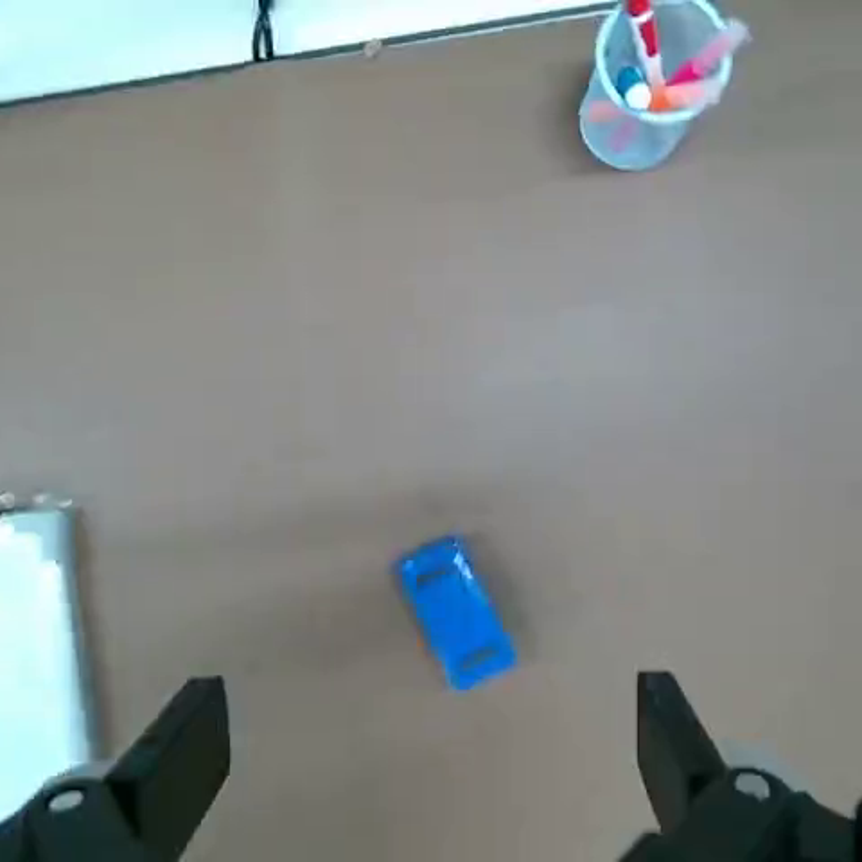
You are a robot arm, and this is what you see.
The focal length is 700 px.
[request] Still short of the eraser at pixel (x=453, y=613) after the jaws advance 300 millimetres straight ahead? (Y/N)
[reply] Y
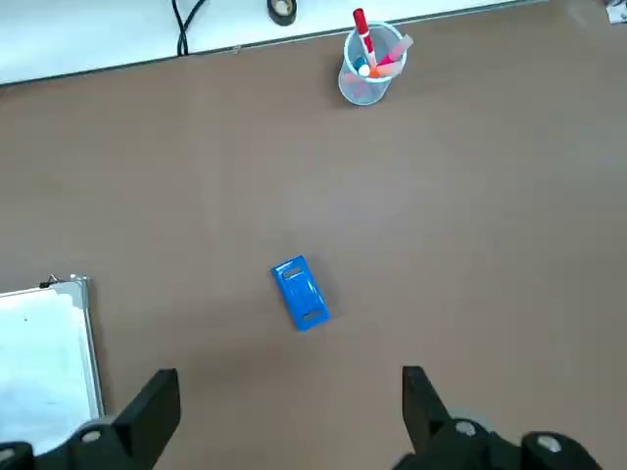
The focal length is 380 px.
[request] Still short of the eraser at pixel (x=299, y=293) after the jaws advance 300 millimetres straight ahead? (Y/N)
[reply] Y
